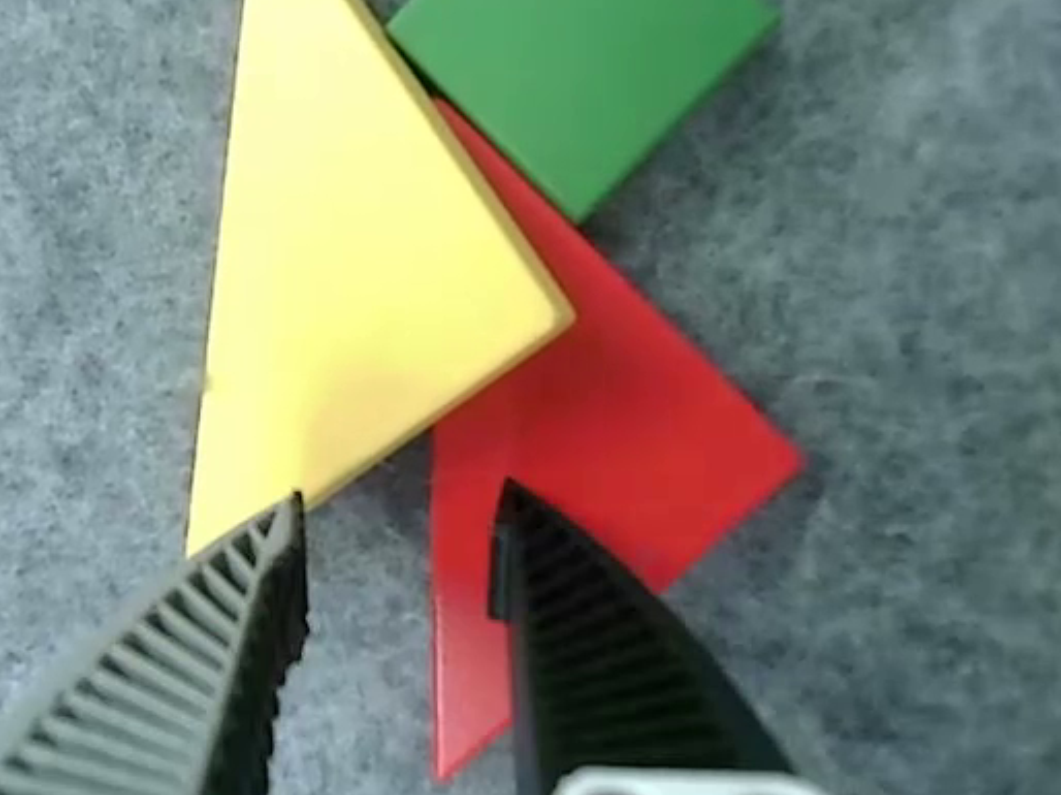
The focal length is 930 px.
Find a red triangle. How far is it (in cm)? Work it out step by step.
Location: (618, 424)
Endpoints: (433, 440), (794, 448)
Span in the image = √((794 - 433)² + (448 - 440)²) = 361 px
Physical span ≈ 4.7 cm
Distance from the camera = focal length × physical span / span in the image = 930 × 4.7 / 361 = 12.1 cm
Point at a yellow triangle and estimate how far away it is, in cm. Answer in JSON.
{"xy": [378, 285], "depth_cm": 11.7}
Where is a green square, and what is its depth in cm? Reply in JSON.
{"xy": [576, 27], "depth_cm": 11.7}
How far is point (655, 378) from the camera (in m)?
0.121
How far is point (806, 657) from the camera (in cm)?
13.3
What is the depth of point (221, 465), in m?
0.130
